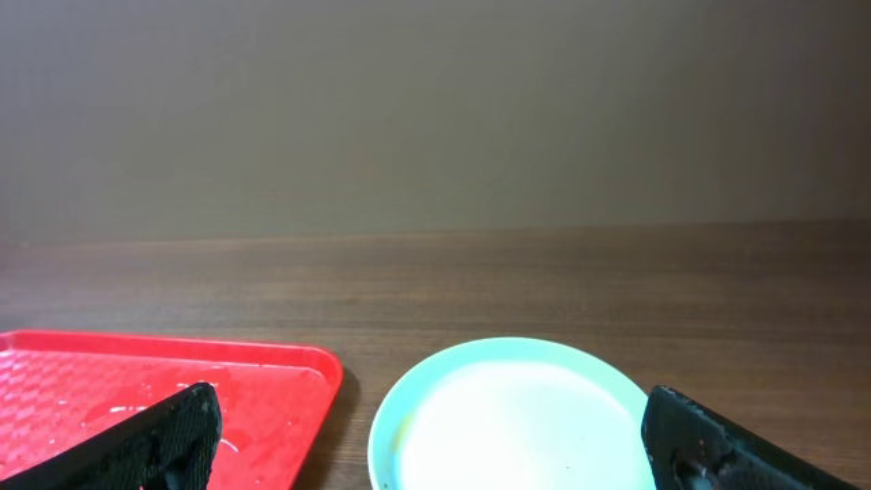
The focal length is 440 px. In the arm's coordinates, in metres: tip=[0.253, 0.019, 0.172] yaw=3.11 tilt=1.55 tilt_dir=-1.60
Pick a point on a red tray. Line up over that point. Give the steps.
Red tray: pixel (79, 379)
Where the gripper would land: below the picture
Error right in the picture ≈ -0.334 m
Error up in the picture ≈ 0.229 m
Picture right, in the arm's axes = (cos(yaw), sin(yaw)) = (cos(3.11), sin(3.11)) = (-1.000, 0.032)
Picture up, in the arm's axes = (-sin(yaw), cos(yaw)) = (-0.032, -1.000)
Move = error right * picture right + error up * picture up = -0.334 * (-1.000, 0.032) + 0.229 * (-0.032, -1.000) = (0.327, -0.240) m
New position = tip + move = (0.253, 0.019) + (0.327, -0.240) = (0.580, -0.221) m
Length of the move = sqrt(0.327^2 + (-0.240)^2) = 0.406 m
Lined up before moving (within 0.02 m)? 0.406 >= 0.02, so no
